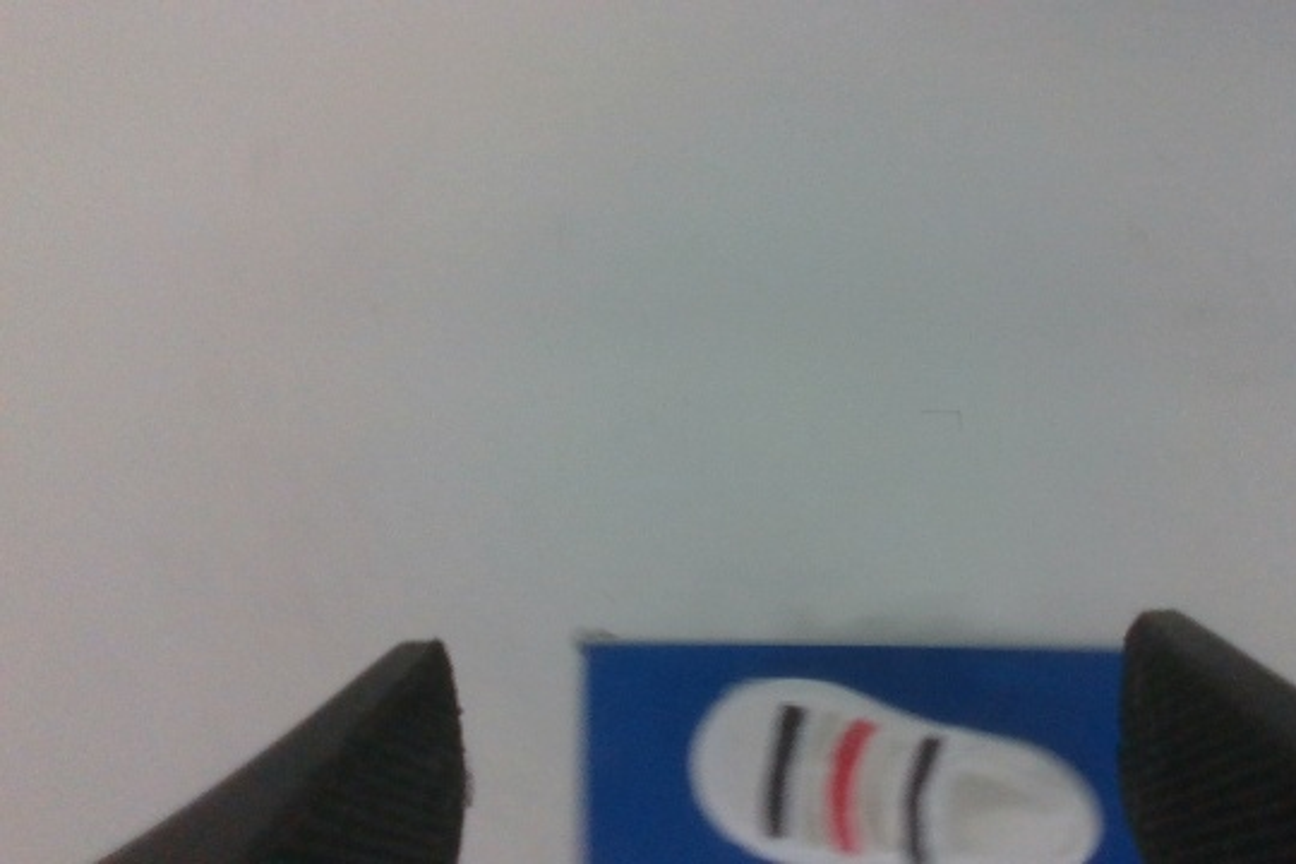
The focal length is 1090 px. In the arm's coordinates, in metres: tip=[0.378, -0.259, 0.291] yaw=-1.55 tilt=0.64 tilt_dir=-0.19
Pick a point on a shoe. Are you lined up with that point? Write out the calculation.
Shoe: at (877, 781)
Where the gripper would land, going straight down: (678, 721)
Offset right in the picture ≈ 0.063 m
Offset up in the picture ≈ -0.020 m
Picture right, in the arm's axes = (cos(yaw), sin(yaw)) = (cos(-1.55), sin(-1.55)) = (0.021, -1.000)
Picture up, in the arm's axes = (-sin(yaw), cos(yaw)) = (1.000, 0.021)
Move = offset right * picture right + offset up * picture up = 0.063 * (0.021, -1.000) + (-0.020) * (1.000, 0.021) = (-0.019, -0.063) m
Target = tip + move = (0.378, -0.259) + (-0.019, -0.063) = (0.359, -0.322) m
Length of the move = sqrt((-0.019)^2 + (-0.063)^2) = 0.066 m
Lined up (within 0.02 m)? 0.066 >= 0.02, so no
